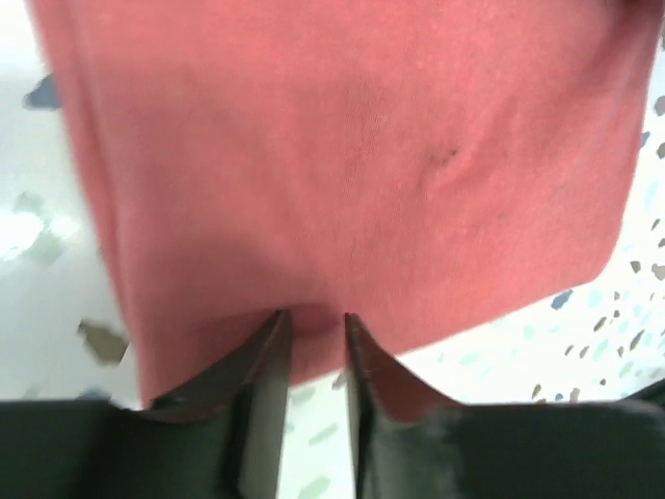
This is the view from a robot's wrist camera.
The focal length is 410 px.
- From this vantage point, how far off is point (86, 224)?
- 0.120 metres.
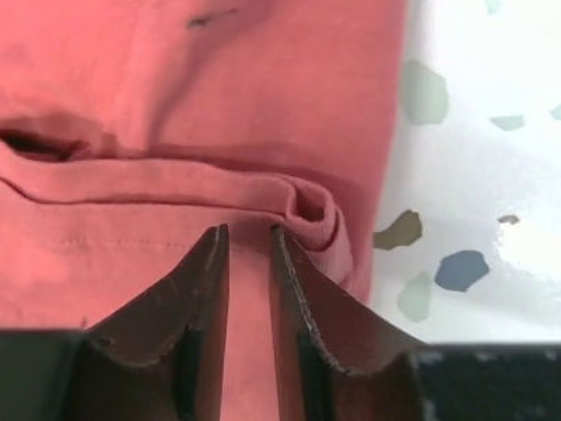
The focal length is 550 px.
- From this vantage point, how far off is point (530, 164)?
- 0.151 metres.
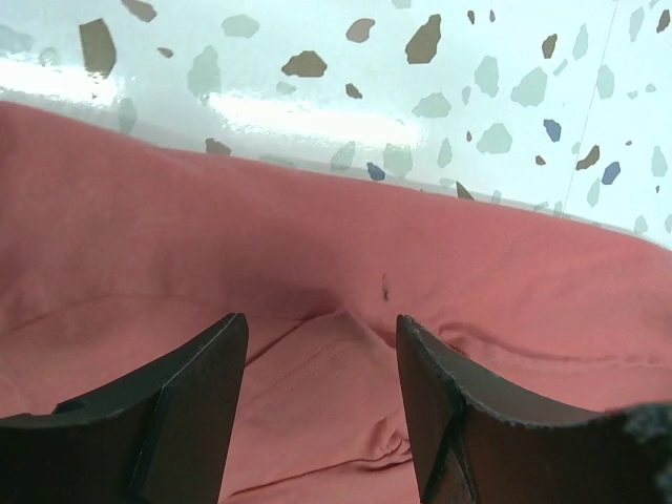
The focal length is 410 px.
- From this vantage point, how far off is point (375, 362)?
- 0.174 metres.
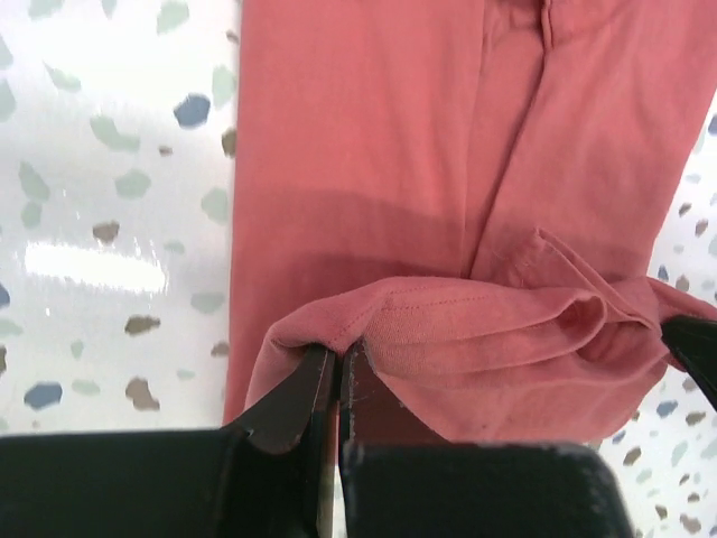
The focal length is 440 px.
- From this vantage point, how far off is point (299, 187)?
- 0.201 metres.
